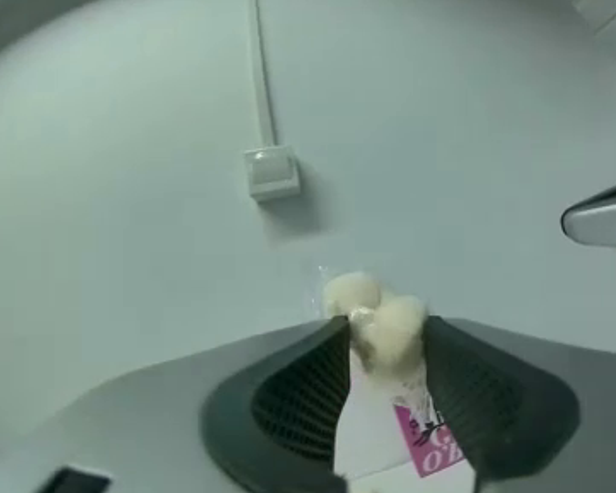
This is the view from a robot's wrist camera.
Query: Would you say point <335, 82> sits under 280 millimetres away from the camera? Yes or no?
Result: No.
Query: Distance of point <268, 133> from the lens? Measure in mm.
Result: Point <268, 133> sits about 479 millimetres away.
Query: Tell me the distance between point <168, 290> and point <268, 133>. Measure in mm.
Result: That's roughly 340 millimetres.
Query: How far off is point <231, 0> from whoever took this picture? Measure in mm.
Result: Somewhere near 537 millimetres.
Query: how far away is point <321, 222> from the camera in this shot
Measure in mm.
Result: The camera is 463 millimetres from point <321, 222>.
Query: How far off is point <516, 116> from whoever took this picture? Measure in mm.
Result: Somewhere near 483 millimetres.
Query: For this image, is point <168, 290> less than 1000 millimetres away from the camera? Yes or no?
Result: Yes.
